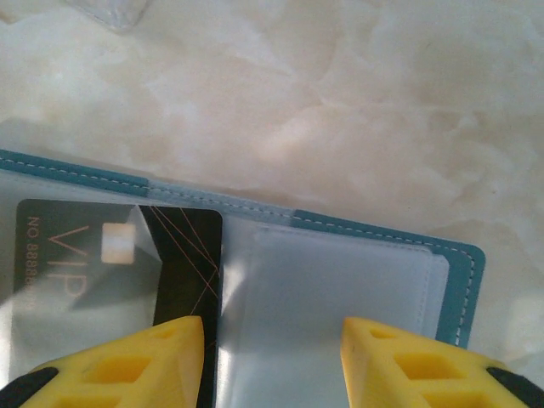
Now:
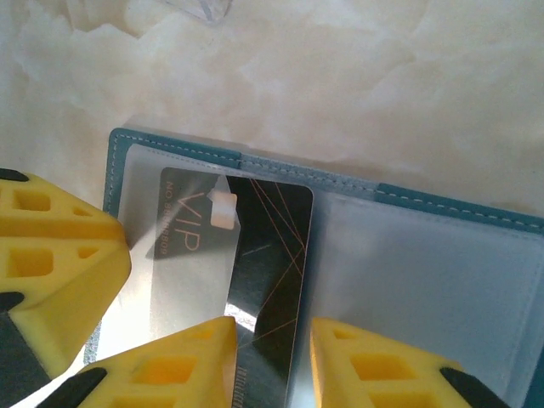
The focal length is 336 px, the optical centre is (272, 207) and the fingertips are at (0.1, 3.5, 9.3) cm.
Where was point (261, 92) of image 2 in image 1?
[171, 111]
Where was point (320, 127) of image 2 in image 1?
[234, 155]
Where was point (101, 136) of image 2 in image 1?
out of view
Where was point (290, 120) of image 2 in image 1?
[202, 144]
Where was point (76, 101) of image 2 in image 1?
out of view
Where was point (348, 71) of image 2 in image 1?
[263, 105]
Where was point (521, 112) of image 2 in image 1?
[400, 159]
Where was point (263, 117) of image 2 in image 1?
[172, 139]
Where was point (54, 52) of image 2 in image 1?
out of view
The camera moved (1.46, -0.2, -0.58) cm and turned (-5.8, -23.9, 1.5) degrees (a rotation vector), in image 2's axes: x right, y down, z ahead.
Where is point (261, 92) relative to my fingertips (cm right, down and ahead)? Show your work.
Same point in image 1: (171, 111)
Lens distortion: small
Corrected for the turn = (171, 111) rotated by (5.8, 23.9, -1.5) degrees = (311, 78)
Parallax in x = 311 - 261 = 50 px
Pixels from centre = 311 - 272 = 39 px
Depth = (focal length × move right - pixels from centre × move ahead) / parallax = (336 × 1.46 - 39 × (-0.58)) / 50 = (490.56 - (-22.62)) / 50 = 513.18 / 50 = 10.3 cm
Right of the camera = (x - centre x) × depth / focal length = (261 - 272) × 10.3 / 336 = -0.3 cm
Down from the camera = (y - centre y) × depth / focal length = (92 - 207) × 10.3 / 336 = -3.5 cm
Offset = (right, down, depth) - fingertips = (-0.3, -3.5, 10.3) - (0.1, 3.5, 9.3) = (-0.4, -7.0, 1.0) cm
Between the fingers? no
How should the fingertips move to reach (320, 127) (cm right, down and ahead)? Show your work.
Same point in image 1: (234, 155)
Lens distortion: small
Corrected for the turn = (234, 155) rotated by (5.8, 23.9, -1.5) degrees = (376, 115)
Parallax in x = 376 - 320 = 56 px
Pixels from centre = 376 - 272 = 104 px
Depth = (focal length × move right - pixels from centre × move ahead) / parallax = (336 × 1.46 - 104 × (-0.58)) / 56 = (490.56 - (-60.32)) / 56 = 550.88 / 56 = 9.8 cm
Right of the camera = (x - centre x) × depth / focal length = (320 - 272) × 9.8 / 336 = 1.4 cm
Down from the camera = (y - centre y) × depth / focal length = (127 - 207) × 9.8 / 336 = -2.3 cm
Offset = (right, down, depth) - fingertips = (1.4, -2.3, 9.8) - (0.1, 3.5, 9.3) = (1.3, -5.8, 0.5) cm
Between the fingers? no
